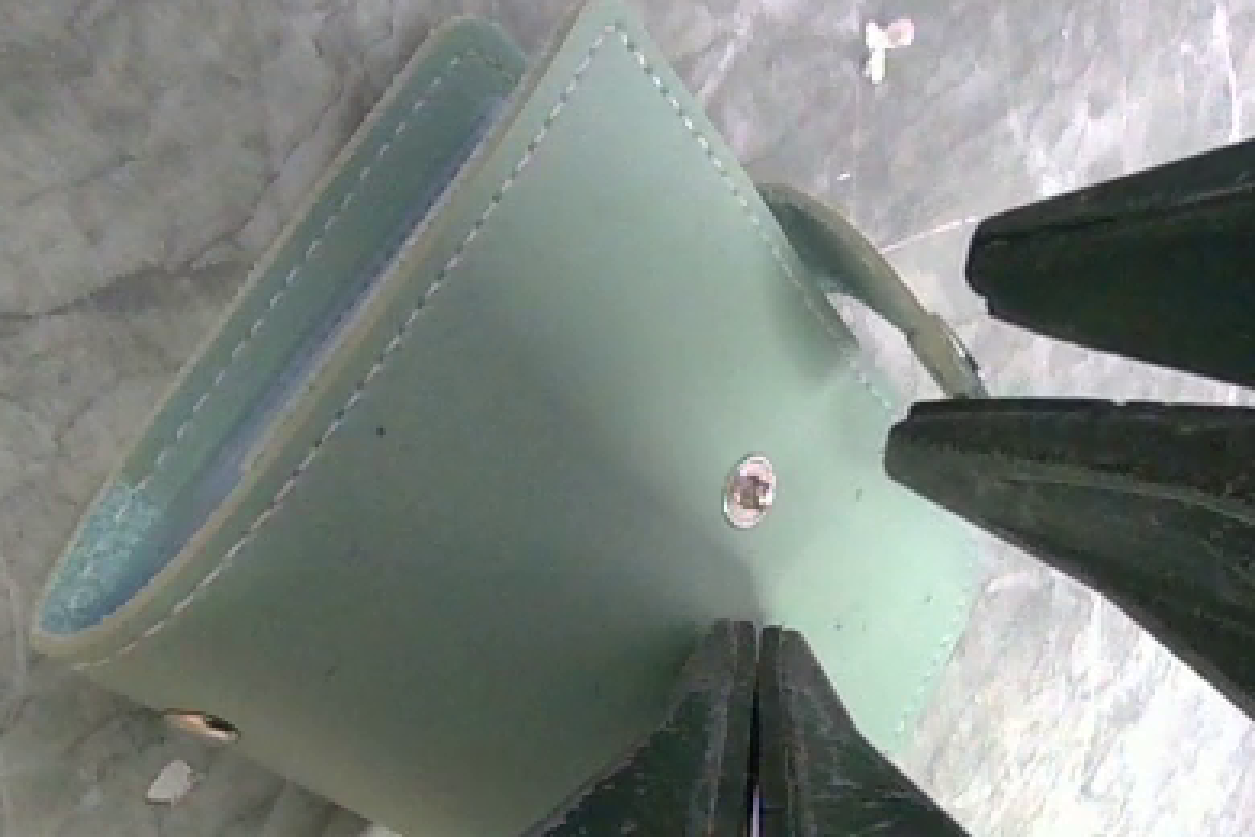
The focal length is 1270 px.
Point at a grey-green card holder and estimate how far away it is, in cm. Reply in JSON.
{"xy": [500, 471], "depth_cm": 12.0}
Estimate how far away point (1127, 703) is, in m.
0.273
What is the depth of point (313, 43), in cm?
12.1
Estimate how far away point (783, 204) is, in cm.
14.5
